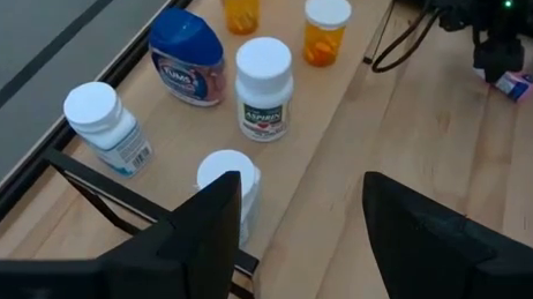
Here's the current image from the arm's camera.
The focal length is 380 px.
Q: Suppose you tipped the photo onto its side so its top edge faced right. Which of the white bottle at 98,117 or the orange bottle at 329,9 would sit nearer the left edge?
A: the white bottle
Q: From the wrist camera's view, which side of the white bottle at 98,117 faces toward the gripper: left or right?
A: right
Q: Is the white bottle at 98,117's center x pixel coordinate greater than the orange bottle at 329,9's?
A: no
